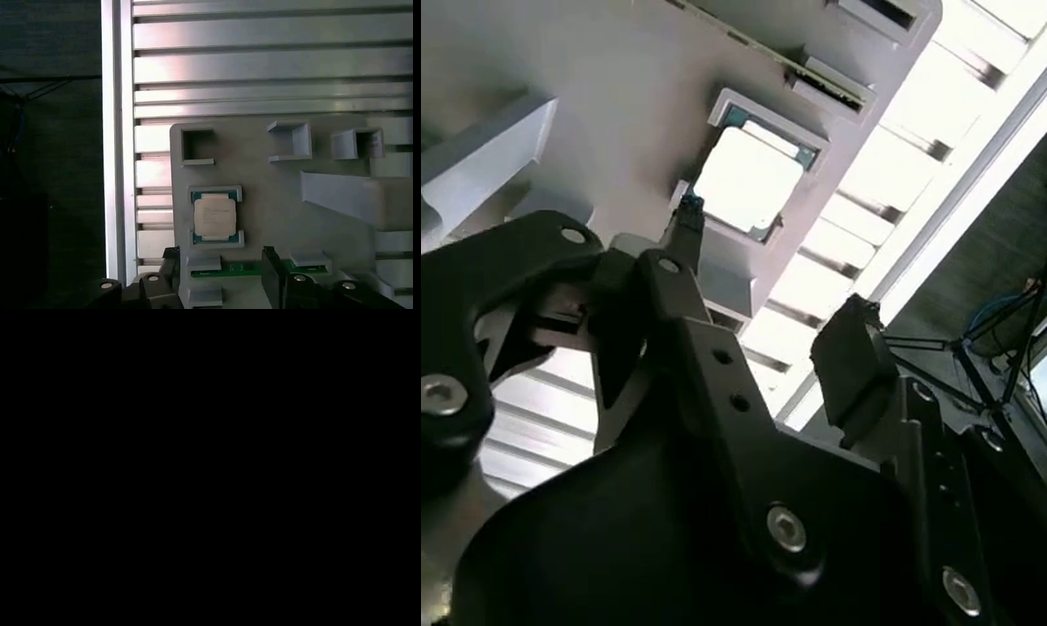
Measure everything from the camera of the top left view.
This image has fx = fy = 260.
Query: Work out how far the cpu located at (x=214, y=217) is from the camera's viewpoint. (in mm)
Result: 265 millimetres
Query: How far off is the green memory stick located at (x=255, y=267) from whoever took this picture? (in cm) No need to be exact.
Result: 26 centimetres
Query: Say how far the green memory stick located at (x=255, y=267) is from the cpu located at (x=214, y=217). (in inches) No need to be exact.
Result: 3 inches
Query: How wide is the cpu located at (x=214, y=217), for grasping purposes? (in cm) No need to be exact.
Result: 4 centimetres
